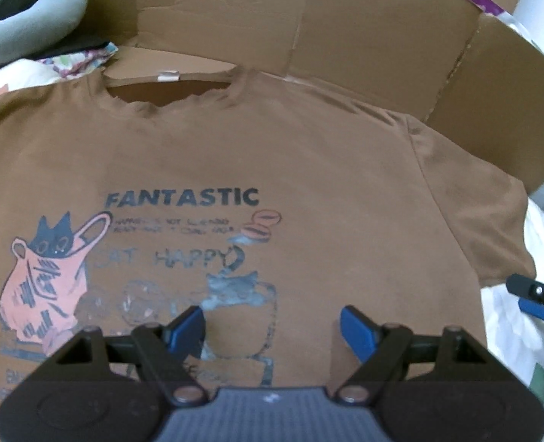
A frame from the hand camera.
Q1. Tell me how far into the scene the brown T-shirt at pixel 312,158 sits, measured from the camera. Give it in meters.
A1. about 0.241 m

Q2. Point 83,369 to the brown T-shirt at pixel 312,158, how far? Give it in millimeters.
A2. about 225 mm

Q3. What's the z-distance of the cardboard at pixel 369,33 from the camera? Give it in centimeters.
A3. about 28.3 cm

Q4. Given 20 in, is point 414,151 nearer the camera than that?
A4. yes

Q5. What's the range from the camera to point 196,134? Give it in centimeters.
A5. about 23.3 cm

